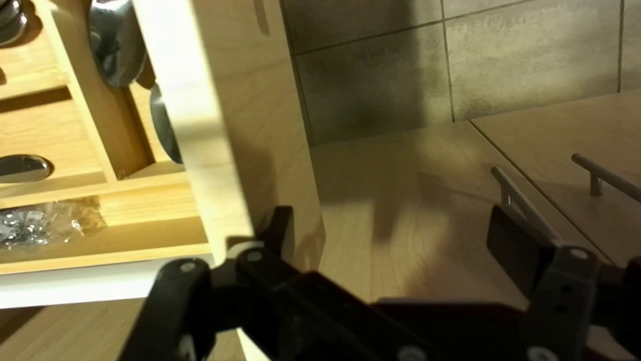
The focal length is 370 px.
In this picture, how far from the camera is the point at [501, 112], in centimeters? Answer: Its depth is about 86.2 centimeters.
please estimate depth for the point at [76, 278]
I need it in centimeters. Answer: It's about 20.2 centimeters away.
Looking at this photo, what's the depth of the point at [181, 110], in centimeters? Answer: Maybe 12.5 centimeters.
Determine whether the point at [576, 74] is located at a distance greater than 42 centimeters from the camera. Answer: Yes.
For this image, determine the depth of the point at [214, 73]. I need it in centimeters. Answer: I'd say 12.3 centimeters.
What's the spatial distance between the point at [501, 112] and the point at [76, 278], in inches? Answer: Close to 35.0 inches.
